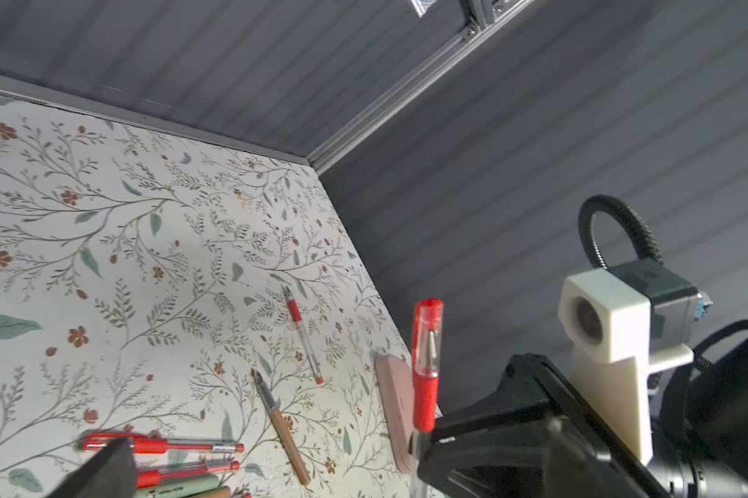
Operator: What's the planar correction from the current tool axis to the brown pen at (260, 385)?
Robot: The gripper should go 3.3 in left and 10.9 in down.
